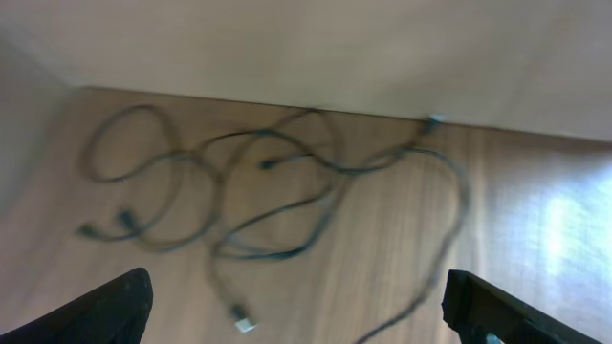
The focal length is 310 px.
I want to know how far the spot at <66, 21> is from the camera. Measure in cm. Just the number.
38.5
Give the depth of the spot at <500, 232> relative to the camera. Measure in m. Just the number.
0.309
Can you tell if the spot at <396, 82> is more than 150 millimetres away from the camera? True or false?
true
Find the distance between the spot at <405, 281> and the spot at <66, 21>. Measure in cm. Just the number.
50.6
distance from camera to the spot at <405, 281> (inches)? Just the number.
12.2
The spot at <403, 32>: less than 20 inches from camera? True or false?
true
